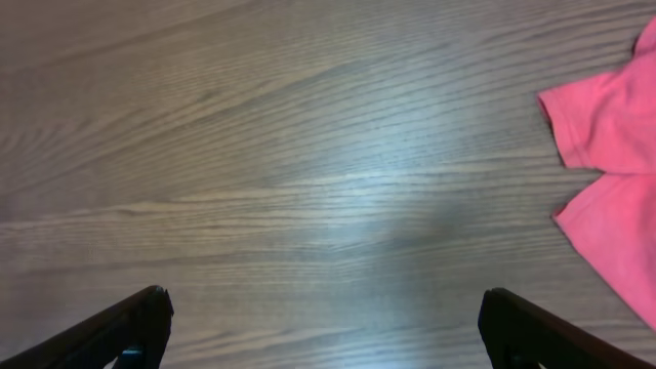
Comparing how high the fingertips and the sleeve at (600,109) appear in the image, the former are lower.
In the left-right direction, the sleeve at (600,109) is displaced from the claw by 246 mm right.
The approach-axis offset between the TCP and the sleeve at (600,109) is 227 mm.
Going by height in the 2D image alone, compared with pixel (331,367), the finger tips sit higher.
